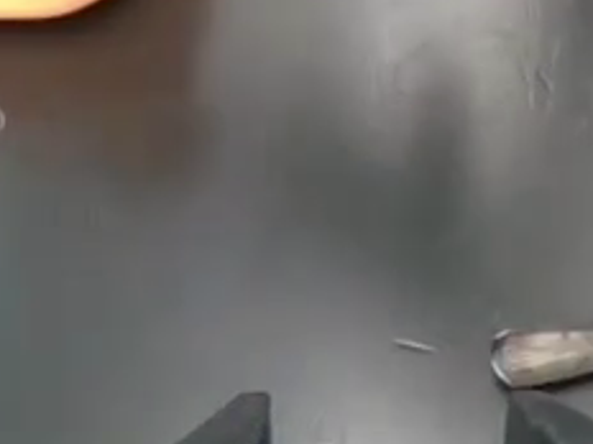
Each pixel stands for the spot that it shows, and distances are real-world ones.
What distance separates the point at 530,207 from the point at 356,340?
6.8cm

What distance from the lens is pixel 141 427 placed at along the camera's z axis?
0.801ft

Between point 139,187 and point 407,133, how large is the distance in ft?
0.316

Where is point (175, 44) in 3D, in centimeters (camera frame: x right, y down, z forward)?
(-4.8, -7.0, 33.6)

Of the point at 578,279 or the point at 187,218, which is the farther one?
the point at 187,218

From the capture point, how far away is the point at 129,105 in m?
0.322

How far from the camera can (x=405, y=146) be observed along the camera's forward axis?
0.280 metres

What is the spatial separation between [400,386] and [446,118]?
98mm

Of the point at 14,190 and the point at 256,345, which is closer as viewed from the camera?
the point at 256,345

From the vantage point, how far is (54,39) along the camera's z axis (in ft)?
1.165

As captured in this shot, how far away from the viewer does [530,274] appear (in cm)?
24.2

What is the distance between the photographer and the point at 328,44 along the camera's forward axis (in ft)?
1.035

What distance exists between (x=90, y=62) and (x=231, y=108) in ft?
0.234

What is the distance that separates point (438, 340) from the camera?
0.778ft

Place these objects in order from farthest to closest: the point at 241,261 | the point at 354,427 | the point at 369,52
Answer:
the point at 369,52
the point at 241,261
the point at 354,427

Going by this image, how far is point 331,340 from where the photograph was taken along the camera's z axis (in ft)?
0.805

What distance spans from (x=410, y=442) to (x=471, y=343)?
0.034 m

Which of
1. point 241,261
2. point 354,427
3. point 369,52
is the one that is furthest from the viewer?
point 369,52

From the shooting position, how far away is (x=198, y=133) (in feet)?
1.004

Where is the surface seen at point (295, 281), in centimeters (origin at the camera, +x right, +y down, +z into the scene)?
(0.0, 1.9, 26.0)

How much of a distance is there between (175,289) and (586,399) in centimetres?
13.1

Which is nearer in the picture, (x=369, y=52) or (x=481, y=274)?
(x=481, y=274)

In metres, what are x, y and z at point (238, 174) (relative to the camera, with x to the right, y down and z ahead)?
(-0.020, -0.016, 0.290)
